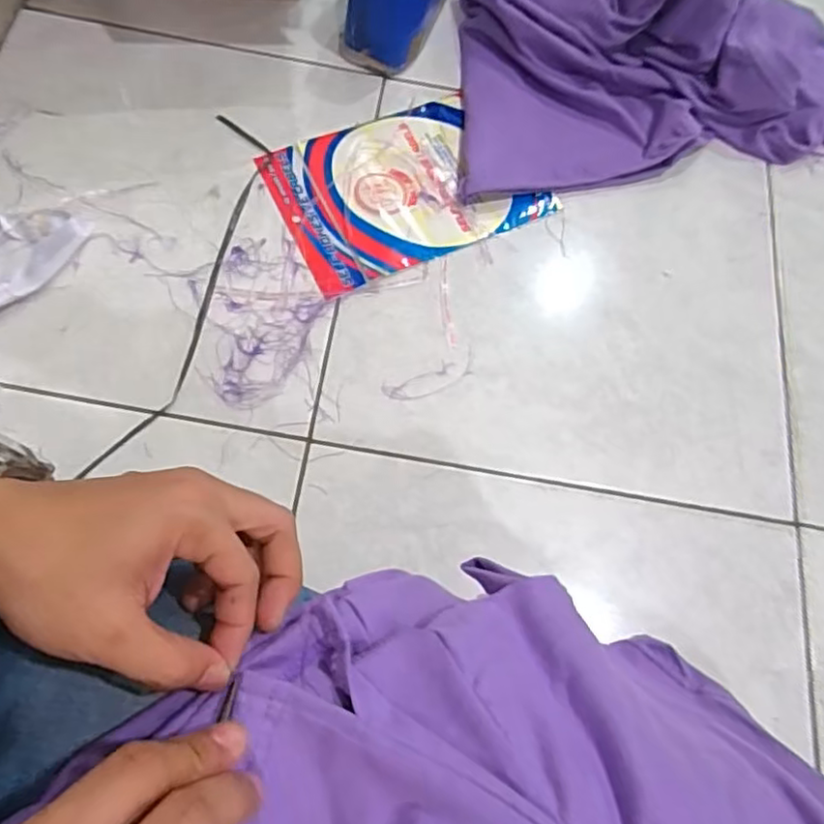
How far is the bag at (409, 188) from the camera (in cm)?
62.3
